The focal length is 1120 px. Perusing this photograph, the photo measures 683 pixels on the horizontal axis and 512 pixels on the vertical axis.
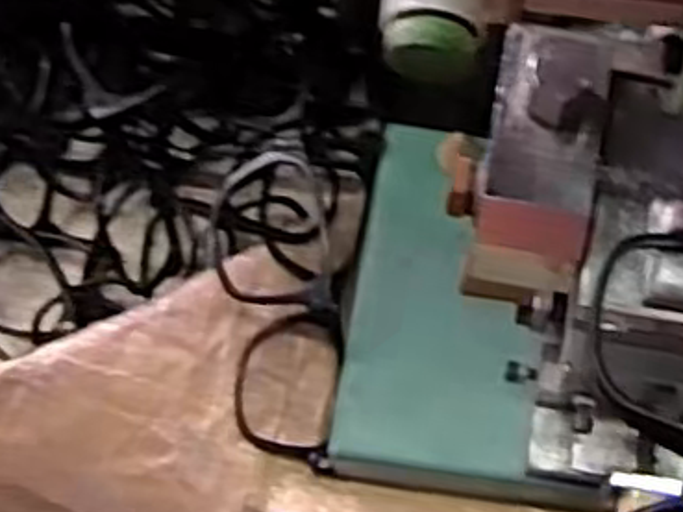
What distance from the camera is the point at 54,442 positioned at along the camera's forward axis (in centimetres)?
46.4

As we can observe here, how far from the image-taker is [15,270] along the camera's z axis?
52.2cm

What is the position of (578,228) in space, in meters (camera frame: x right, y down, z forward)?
(0.066, -0.008, 0.306)

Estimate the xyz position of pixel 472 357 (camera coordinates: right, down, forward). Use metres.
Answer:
(0.053, 0.041, 0.443)

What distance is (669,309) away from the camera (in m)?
0.297

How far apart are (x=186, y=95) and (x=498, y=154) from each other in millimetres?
230

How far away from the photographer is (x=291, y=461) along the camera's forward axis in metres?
0.468

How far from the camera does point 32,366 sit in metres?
0.459

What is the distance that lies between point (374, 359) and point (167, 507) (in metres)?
0.109

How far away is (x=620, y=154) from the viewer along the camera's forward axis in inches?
12.52

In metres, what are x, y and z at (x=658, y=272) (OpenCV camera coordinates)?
(0.086, 0.004, 0.294)

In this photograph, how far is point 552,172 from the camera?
30.5cm

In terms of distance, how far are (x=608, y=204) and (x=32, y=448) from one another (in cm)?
27.0

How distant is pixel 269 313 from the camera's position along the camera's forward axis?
0.472m

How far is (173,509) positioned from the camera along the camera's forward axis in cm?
47.1

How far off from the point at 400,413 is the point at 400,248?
0.069 m
